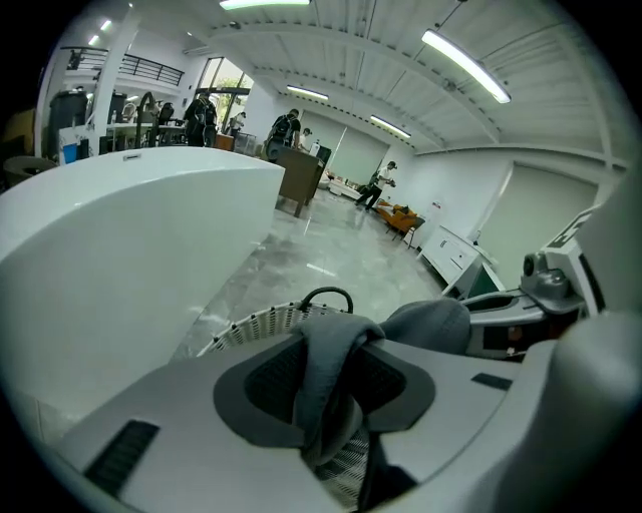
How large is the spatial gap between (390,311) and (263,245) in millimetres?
1089

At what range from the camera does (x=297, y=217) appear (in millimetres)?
1825

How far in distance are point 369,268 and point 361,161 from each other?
4394 mm

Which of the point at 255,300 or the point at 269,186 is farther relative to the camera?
the point at 269,186

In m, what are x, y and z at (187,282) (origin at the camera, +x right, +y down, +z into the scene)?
(-0.448, 0.078, 0.392)

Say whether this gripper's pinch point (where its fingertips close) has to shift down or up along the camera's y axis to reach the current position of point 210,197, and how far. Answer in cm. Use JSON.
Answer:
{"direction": "up", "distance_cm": 24.0}

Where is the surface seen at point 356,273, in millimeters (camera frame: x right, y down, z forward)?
(283, 131, 1320)

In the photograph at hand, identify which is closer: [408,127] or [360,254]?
[360,254]

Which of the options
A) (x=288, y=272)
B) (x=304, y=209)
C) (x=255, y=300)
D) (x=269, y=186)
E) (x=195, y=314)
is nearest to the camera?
(x=195, y=314)

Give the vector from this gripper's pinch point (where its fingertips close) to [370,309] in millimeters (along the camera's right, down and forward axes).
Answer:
(313, 302, 895)

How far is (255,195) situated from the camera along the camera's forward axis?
702mm

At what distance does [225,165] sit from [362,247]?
167.1cm

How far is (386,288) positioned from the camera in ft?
4.350

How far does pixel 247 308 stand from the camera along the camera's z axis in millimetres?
653

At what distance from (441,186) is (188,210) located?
14.412ft

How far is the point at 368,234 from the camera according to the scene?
2.490 meters

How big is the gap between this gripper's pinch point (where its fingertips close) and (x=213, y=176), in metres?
0.509

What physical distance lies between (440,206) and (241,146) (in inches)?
254.95

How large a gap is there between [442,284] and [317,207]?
250.2 centimetres

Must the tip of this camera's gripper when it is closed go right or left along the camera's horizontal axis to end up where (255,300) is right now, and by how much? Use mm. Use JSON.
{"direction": "left", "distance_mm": 356}

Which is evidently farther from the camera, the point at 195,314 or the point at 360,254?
the point at 360,254

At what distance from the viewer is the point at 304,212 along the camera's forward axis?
2.083 meters

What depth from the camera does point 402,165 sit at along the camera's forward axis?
4277mm

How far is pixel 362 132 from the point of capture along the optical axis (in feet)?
12.809

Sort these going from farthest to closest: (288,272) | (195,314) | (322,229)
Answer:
(322,229) → (288,272) → (195,314)

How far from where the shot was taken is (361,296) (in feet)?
3.565

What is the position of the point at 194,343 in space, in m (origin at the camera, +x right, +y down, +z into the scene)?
(-0.493, 0.321, 0.422)
